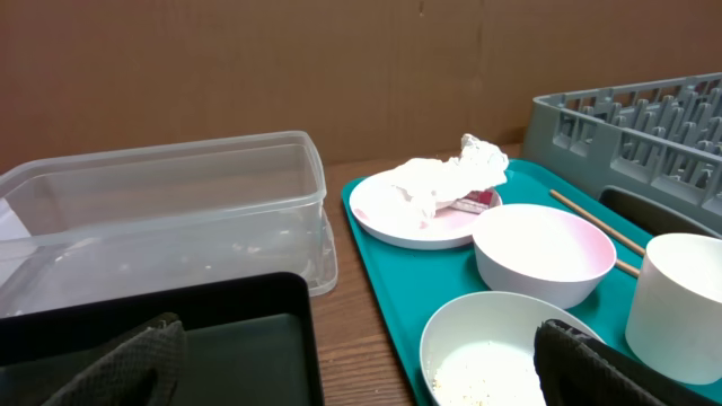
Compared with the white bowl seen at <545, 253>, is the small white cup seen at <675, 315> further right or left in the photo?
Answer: Right.
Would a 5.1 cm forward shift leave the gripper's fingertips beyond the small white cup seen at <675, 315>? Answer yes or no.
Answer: No.
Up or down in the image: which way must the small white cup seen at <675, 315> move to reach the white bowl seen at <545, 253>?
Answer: Up.
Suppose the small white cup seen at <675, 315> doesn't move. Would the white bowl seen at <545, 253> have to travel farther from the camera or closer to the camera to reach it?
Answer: Closer.
